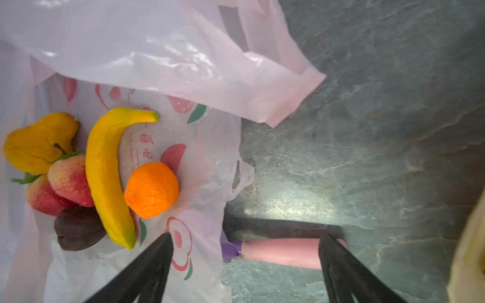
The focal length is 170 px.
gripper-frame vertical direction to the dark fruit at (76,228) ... down
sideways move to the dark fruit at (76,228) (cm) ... left 22
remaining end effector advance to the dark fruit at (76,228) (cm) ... 9
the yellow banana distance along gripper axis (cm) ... 12
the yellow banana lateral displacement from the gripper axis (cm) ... left 19
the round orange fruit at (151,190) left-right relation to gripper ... left
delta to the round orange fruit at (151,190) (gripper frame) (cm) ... left 11 / down 4 / forward 9
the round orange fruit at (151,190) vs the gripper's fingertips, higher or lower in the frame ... higher
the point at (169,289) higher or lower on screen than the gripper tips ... lower
